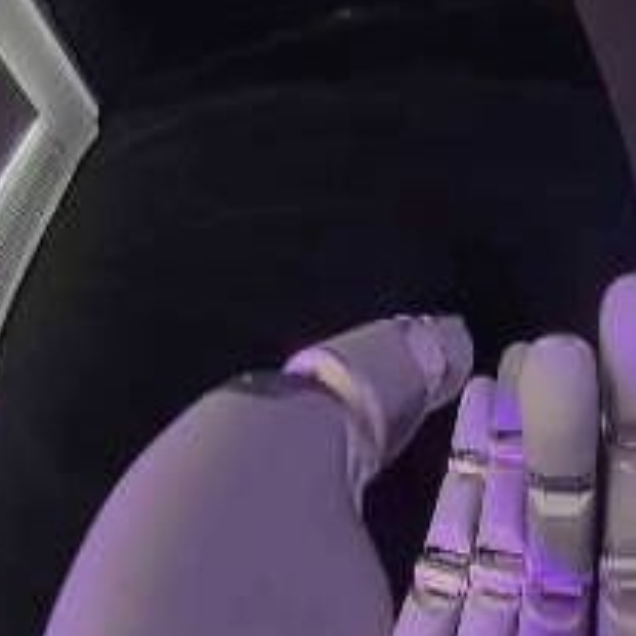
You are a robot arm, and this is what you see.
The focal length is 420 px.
**How far away from the viewer does the point at (136,333) sit (centimeters)? Number only.**
87.1

**Which is farther away in this picture, the point at (198,201) or the point at (72,121)?**
point at (72,121)

**Determine whether the point at (96,265) is positioned farther from the camera than the point at (87,416). Yes or no?**
yes

**Distance of the point at (121,96) from the lens (centimeters)? Number only.**
152.7

**i need the depth for the point at (195,235)
[centimeters] Number only.**
91.8

